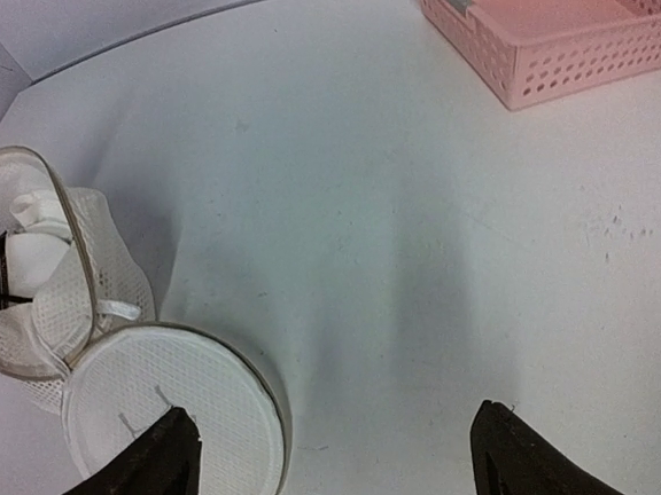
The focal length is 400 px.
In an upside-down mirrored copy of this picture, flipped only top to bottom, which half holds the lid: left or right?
Left.
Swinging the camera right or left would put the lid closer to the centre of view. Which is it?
Left.
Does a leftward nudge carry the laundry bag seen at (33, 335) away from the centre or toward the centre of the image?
Away from the centre.
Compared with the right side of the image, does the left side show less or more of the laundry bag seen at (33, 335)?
More.
